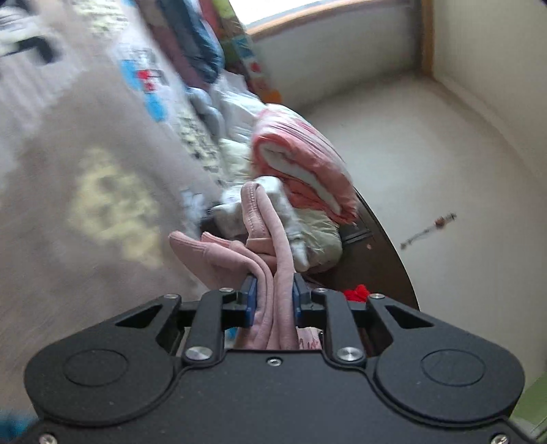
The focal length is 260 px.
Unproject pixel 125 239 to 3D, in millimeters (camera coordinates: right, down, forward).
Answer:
(-173, 24, 260)

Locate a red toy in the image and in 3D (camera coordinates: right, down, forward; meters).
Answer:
(356, 293), at (0.198, 0.181, 0.582)

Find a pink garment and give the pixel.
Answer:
[263, 239]

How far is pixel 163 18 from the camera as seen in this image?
0.73 metres

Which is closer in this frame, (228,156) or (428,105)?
(228,156)

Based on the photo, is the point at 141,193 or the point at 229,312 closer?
the point at 229,312

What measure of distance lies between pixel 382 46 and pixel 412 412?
2.32 metres

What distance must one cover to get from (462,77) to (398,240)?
157.4 centimetres

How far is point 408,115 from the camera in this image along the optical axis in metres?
1.61

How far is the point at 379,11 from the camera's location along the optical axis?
4.363 feet

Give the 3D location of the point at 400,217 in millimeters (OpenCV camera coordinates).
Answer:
(703, -9, 1307)

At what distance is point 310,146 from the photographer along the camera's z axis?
100.0 centimetres

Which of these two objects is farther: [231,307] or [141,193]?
[141,193]

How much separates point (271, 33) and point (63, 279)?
1.76 metres

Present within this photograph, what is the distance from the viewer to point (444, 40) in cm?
136.5

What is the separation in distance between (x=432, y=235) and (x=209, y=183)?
1187mm

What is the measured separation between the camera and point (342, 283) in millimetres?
1123

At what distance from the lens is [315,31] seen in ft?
4.61

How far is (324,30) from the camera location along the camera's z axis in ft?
4.64

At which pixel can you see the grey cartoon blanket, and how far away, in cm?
(68, 205), 18.4 cm
